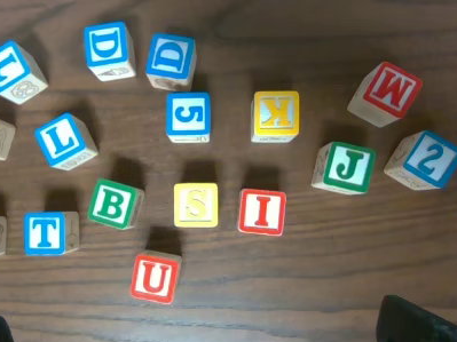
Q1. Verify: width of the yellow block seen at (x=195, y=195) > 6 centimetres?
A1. nope

